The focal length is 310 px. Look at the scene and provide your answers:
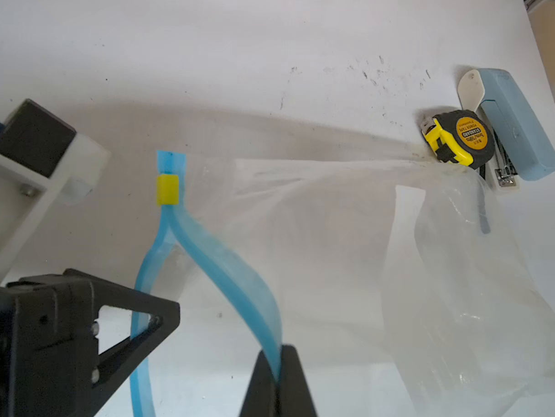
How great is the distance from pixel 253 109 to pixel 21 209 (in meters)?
0.234

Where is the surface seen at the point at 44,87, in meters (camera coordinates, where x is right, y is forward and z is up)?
(-0.219, 0.283, 0.107)

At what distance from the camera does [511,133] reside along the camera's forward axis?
0.351m

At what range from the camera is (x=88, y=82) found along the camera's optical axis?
29.4cm

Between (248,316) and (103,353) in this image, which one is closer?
(248,316)

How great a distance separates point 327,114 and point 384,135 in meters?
0.074

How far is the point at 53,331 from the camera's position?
0.405 ft

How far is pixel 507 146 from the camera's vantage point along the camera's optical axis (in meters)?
0.357

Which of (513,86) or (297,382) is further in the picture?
(513,86)

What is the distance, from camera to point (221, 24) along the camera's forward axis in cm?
34.9

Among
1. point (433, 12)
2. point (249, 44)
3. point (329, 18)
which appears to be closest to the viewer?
point (249, 44)

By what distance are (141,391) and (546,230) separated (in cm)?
47.9

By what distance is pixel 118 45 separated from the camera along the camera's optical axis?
0.311 meters

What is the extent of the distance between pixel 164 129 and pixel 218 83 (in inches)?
3.03

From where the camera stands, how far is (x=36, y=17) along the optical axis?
29.7 centimetres

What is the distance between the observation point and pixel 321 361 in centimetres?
28.1

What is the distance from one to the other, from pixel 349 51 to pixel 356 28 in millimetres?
40

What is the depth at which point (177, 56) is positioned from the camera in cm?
32.4

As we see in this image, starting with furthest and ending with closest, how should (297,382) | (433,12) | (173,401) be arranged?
(433,12), (173,401), (297,382)

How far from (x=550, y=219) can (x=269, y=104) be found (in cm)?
38.4

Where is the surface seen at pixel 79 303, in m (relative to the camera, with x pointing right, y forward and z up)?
(-0.084, 0.133, -0.037)

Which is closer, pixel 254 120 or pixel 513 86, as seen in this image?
pixel 254 120

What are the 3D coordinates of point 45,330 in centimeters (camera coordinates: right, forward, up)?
(-8.9, 12.1, -4.4)
